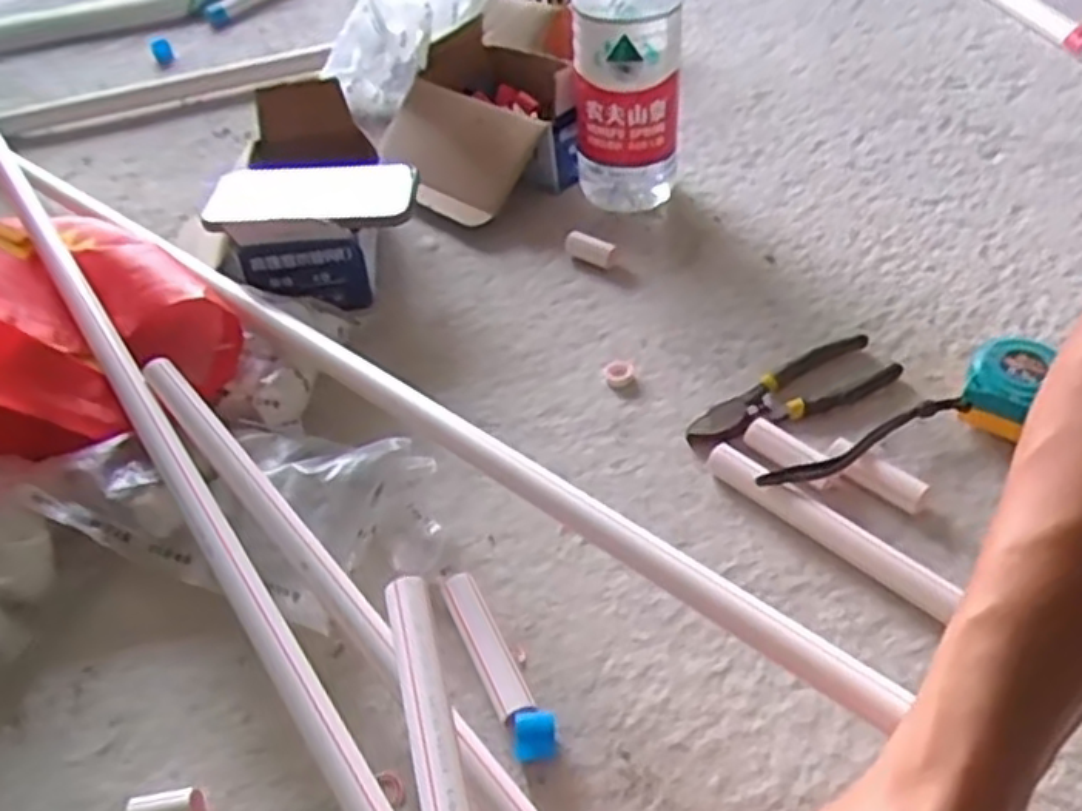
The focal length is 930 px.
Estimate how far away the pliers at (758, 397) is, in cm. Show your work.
Opposite edges: (684, 438), (901, 366)
Physical size parallel to the image plane ≈ 15.6 cm
Size in the image = √((901 - 684)² + (438 - 366)²) = 229 px
Depth = focal length · physical size / size in the image = 930 · 15.6 / 229 = 63.4 cm
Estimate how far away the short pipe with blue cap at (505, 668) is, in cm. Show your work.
Opposite edges: (461, 572), (546, 761)
Physical size parallel to the image plane ≈ 11.4 cm
Size in the image = √((546 - 461)² + (761 - 572)²) = 207 px
Depth = focal length · physical size / size in the image = 930 · 11.4 / 207 = 51.2 cm
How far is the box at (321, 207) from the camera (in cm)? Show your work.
Opposite edges: (338, 83), (249, 285)
Physical size parallel to the image plane ≈ 19.6 cm
Size in the image = √((338 - 249)² + (285 - 83)²) = 221 px
Depth = focal length · physical size / size in the image = 930 · 19.6 / 221 = 82.5 cm
